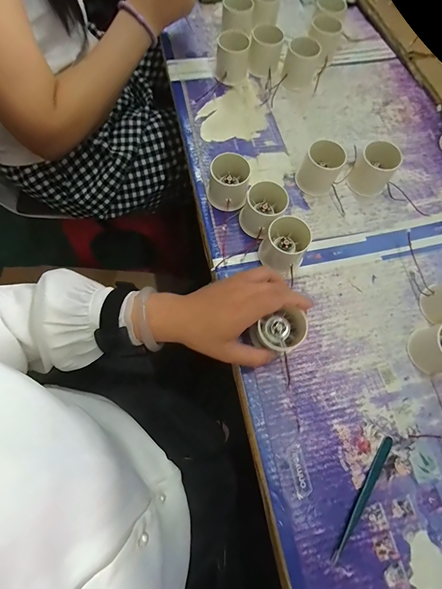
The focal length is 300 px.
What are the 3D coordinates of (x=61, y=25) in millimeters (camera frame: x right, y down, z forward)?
(-228, -383, 433)

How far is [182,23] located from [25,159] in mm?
366

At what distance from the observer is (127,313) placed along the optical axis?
0.308 meters

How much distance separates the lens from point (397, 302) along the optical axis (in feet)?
1.254

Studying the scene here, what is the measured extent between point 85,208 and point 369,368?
0.567 m

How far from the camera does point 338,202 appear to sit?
42.8 centimetres

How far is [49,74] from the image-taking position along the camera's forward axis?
0.397 m

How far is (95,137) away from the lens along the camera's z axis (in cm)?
55.1

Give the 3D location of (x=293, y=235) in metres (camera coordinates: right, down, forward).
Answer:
(0.091, -0.075, 0.382)

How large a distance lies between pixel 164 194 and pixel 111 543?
0.592 m

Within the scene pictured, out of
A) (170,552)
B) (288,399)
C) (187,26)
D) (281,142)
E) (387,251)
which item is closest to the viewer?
(170,552)

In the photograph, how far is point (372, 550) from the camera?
289mm

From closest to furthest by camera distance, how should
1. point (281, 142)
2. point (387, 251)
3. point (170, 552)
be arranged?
1. point (170, 552)
2. point (387, 251)
3. point (281, 142)

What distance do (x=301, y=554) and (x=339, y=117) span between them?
1.894 feet

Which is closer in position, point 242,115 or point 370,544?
point 370,544

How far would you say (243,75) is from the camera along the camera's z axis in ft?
1.628

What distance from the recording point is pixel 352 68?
0.532 m

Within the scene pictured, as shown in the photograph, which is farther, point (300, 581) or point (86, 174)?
point (86, 174)

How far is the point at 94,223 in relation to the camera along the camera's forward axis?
33.81 inches

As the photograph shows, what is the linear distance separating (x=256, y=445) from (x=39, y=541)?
204mm

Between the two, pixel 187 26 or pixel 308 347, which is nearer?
pixel 308 347

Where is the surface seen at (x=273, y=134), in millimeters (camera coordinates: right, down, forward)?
(80, -246, 467)

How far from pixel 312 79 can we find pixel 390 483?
59.0 cm
